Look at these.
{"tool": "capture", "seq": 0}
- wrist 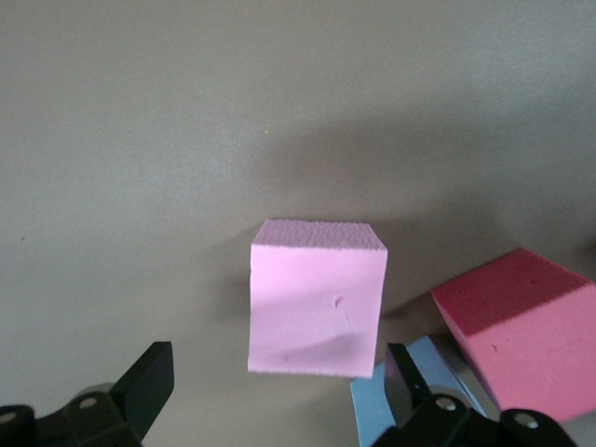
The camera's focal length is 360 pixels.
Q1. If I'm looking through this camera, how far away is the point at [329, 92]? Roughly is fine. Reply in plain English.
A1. Roughly 202 mm.

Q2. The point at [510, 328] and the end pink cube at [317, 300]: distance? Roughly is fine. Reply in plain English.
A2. About 89 mm.

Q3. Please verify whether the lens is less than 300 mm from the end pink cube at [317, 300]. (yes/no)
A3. Yes

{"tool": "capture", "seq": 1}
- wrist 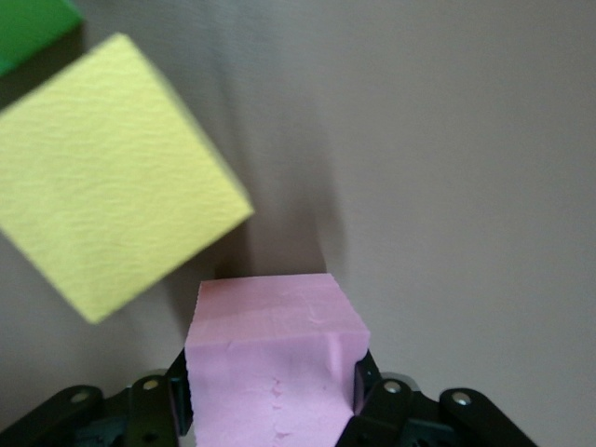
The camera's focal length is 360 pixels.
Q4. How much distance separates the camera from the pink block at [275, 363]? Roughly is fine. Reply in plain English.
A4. 118 mm or so.

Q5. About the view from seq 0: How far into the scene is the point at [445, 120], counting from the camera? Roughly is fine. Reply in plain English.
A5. 202 mm or so.

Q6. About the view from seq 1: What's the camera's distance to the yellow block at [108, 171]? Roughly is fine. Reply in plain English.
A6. Around 101 mm.

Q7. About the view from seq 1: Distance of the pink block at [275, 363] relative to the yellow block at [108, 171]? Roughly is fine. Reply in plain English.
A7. 77 mm or so.

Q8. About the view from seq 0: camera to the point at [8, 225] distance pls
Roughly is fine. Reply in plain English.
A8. The point at [8, 225] sits about 222 mm away.

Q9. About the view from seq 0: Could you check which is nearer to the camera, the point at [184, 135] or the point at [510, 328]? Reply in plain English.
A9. It's the point at [510, 328].

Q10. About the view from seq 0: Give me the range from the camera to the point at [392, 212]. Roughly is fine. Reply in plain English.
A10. Roughly 213 mm from the viewpoint.

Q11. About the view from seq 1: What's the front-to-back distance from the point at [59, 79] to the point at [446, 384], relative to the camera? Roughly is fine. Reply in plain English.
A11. Roughly 114 mm.

